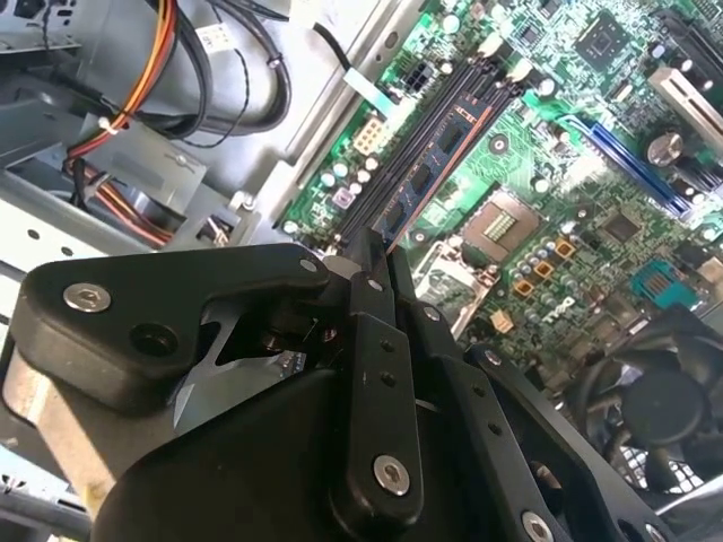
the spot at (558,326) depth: 33.2 cm
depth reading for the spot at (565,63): 24.3 cm
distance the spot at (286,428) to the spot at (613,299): 31.3 cm
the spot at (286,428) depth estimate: 7.1 cm
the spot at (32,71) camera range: 20.7 cm
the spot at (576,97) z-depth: 25.1 cm
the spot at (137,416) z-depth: 6.7 cm
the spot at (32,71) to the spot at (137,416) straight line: 21.7 cm
